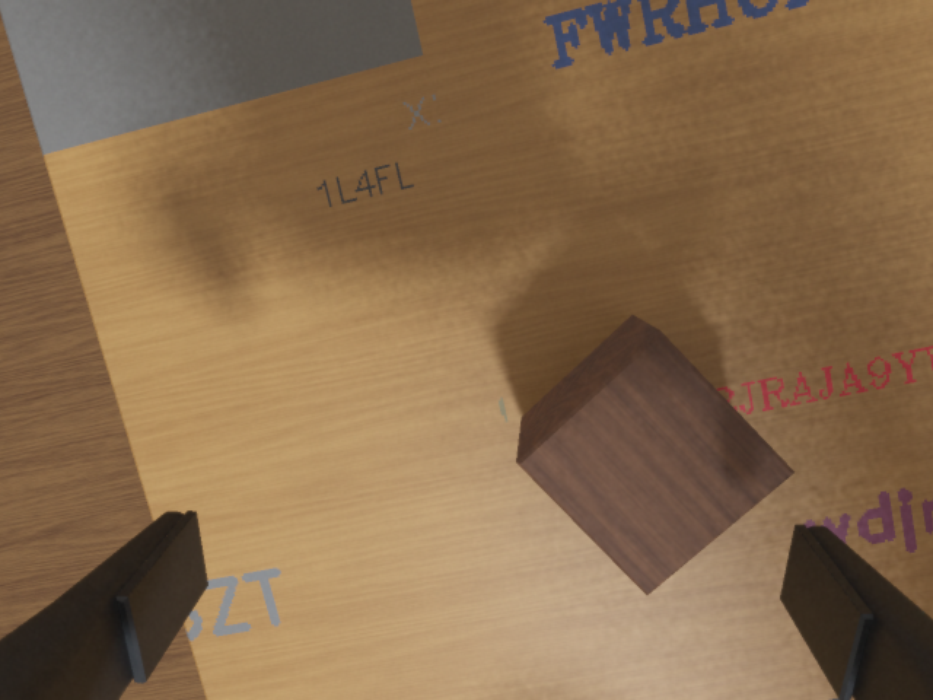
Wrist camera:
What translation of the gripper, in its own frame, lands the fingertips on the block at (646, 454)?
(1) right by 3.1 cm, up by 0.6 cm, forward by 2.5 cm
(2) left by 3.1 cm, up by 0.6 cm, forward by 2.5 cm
(1) right by 3.1 cm, up by 0.6 cm, forward by 2.5 cm
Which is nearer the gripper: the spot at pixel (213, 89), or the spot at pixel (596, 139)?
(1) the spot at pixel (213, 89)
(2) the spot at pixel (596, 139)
(2) the spot at pixel (596, 139)
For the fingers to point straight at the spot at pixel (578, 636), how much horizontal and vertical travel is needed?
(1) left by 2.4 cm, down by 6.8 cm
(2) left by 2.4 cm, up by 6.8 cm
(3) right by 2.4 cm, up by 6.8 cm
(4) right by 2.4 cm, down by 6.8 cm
(4) right by 2.4 cm, down by 6.8 cm
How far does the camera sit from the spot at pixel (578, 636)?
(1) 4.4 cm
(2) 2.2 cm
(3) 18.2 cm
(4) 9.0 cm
(3) 18.2 cm
